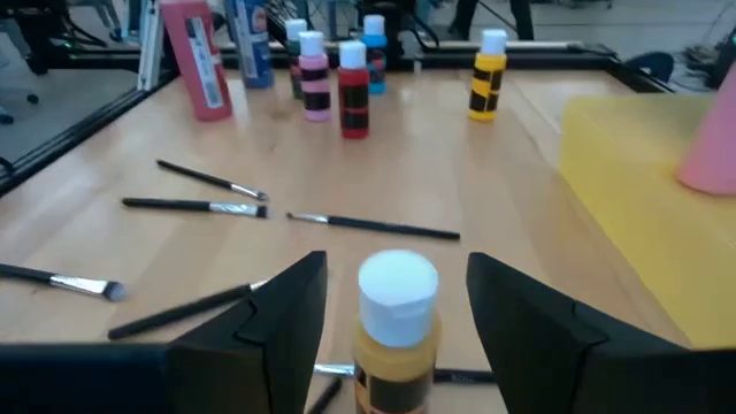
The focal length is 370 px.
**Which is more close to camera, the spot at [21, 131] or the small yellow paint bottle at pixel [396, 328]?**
The small yellow paint bottle at pixel [396, 328]

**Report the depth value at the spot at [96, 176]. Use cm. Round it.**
Approximately 37 cm

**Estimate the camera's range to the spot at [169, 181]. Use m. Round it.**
Approximately 0.36 m

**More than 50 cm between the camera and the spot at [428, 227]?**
No

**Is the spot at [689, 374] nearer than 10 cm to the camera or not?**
Yes

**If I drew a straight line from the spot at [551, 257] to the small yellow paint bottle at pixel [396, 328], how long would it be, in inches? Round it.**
Approximately 8 in

